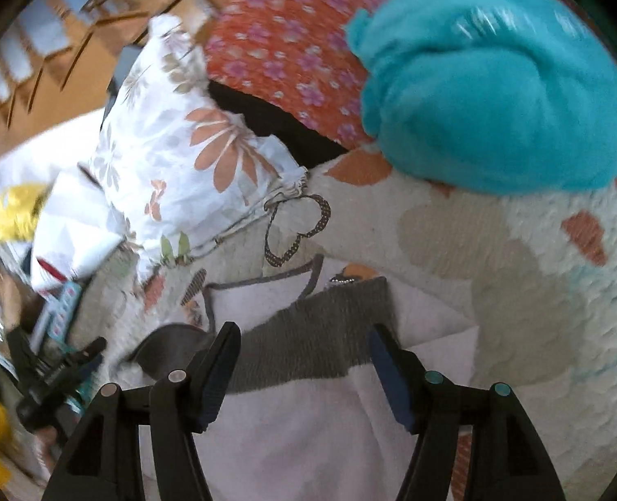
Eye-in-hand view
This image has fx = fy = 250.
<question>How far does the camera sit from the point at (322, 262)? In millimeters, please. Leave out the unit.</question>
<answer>245</answer>
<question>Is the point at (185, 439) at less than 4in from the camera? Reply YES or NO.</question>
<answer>YES</answer>
